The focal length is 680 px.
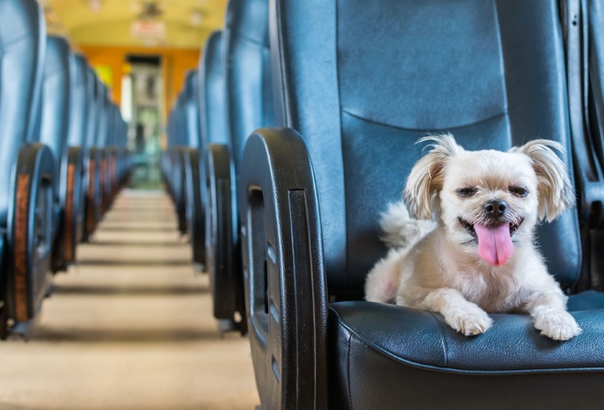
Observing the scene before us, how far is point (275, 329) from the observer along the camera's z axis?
1073 mm

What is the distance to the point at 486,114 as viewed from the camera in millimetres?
1530

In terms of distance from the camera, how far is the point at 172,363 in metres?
2.12

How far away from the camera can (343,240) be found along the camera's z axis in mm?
1419

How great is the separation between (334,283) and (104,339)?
4.10 feet

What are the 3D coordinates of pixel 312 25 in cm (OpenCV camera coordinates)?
(2, -38, 146)

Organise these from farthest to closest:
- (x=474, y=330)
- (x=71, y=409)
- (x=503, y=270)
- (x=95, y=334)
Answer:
(x=95, y=334)
(x=71, y=409)
(x=503, y=270)
(x=474, y=330)

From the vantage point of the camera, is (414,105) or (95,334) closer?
(414,105)

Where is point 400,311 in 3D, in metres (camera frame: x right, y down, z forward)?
(0.14, 0.16, 1.01)

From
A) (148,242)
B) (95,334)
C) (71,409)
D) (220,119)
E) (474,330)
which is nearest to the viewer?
(474,330)

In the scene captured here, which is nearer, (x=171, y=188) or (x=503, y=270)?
(x=503, y=270)

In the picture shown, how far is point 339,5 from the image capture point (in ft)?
4.96

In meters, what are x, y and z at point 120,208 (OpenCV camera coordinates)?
(-2.17, 0.04, 8.20)

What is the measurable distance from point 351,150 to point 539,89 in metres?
0.43

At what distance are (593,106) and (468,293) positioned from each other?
0.73 m

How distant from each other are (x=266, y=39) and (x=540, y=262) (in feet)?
3.83

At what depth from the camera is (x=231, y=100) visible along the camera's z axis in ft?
6.70

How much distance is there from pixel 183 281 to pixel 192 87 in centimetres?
236

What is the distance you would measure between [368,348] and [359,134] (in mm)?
648

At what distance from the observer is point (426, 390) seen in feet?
3.04

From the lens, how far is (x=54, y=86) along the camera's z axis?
3.06 meters

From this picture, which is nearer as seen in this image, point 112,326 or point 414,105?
point 414,105

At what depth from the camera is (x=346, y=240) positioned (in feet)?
4.68
